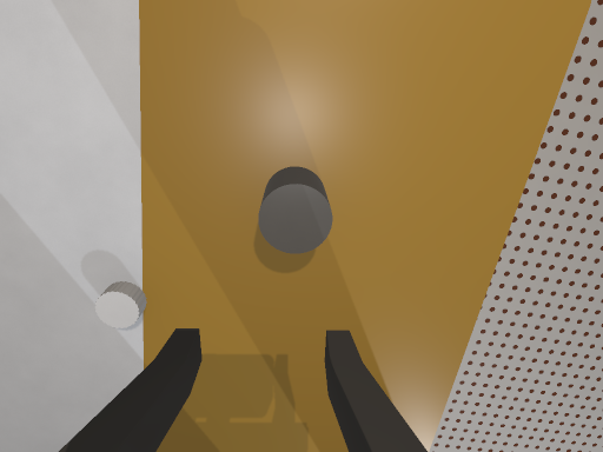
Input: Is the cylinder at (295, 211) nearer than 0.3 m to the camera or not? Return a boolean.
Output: True
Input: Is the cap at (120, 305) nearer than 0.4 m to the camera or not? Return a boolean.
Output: True
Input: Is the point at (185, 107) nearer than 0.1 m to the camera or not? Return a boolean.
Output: False
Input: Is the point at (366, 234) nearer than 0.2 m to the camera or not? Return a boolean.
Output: False
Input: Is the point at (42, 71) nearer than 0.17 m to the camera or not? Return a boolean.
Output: False
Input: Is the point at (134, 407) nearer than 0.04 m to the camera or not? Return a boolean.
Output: False
